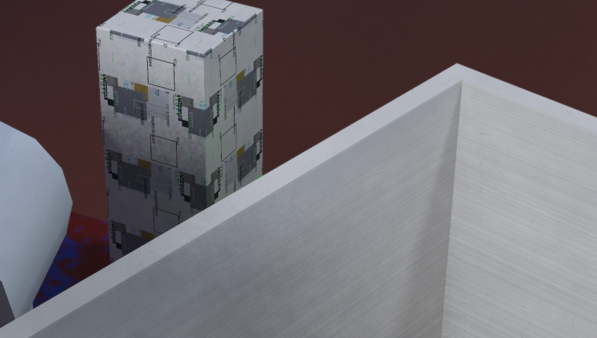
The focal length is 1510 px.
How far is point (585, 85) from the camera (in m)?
2.814
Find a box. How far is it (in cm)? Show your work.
Location: (177, 112)
Edge pixels: (102, 132), (262, 132)
Span in pixels = 262 - 102 = 160 px
Real span: about 9.9 cm
Depth = focal length * real span / span in pixels = 1510 * 9.9 / 160 = 93.4 cm
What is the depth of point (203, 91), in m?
0.855
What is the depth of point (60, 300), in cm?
60.4
